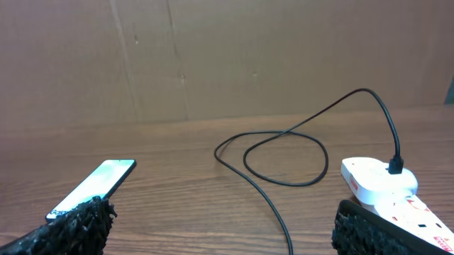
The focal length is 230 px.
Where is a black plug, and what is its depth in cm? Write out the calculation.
Pixel: (396, 162)
Edges: (394, 173), (397, 155)
Apparent span = sqrt((397 - 394)**2 + (173 - 155)**2) = 18 px
True span ~ 2.3 cm
Depth = focal length * true span / apparent span = 230 * 2.3 / 18 = 29.4 cm
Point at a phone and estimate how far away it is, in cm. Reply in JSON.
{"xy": [100, 184], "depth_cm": 41.1}
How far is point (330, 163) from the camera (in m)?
0.404
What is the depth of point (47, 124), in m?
0.704
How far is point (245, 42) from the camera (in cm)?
55.5
